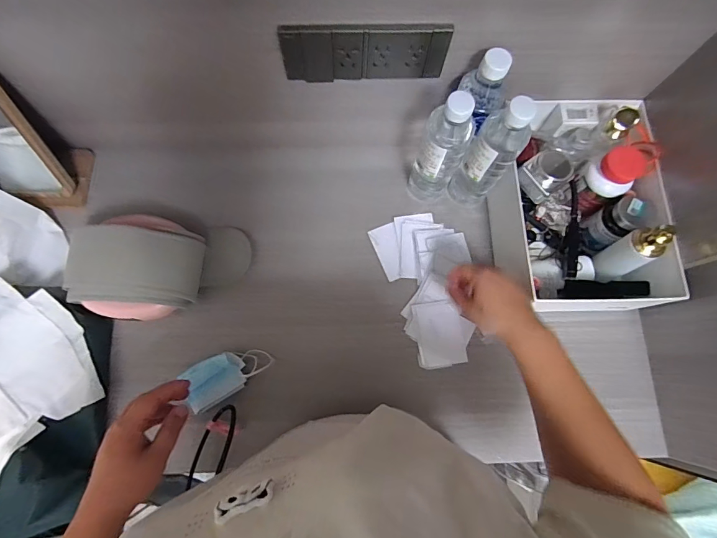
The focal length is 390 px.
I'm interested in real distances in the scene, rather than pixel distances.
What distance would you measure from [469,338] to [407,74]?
1.235 ft

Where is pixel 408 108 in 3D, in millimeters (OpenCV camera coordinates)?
(79, -253, 612)

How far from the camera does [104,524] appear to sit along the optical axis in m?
0.37

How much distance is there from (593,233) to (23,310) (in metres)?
0.83

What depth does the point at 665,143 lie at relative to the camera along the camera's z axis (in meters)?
0.53

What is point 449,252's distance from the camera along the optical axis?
60.9 centimetres

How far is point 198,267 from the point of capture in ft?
1.90

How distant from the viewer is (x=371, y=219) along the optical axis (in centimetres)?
62.6

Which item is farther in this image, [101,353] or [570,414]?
[101,353]

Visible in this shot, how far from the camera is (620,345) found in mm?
608

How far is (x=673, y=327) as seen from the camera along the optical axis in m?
0.56

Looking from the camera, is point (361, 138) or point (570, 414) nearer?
point (570, 414)

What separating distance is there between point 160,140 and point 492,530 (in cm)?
77.2

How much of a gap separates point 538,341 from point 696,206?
28.5cm

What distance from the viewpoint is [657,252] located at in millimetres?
504

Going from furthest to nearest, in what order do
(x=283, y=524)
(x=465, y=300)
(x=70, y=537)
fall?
1. (x=465, y=300)
2. (x=70, y=537)
3. (x=283, y=524)

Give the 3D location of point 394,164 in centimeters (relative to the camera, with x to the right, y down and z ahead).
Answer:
(6.0, -17.2, 63.9)

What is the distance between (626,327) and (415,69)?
0.50 m

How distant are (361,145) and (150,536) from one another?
52.3 cm

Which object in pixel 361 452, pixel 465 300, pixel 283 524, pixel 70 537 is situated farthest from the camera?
pixel 465 300

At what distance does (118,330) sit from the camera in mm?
576

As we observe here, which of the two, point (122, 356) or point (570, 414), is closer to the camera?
point (570, 414)

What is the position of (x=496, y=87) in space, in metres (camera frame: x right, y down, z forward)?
(0.171, -0.224, 0.483)
